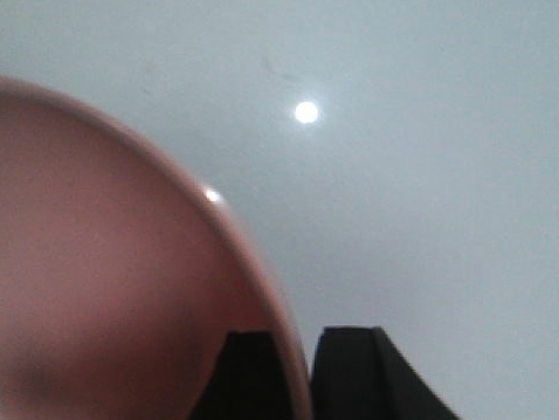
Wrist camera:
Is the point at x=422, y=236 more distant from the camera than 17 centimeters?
Yes.
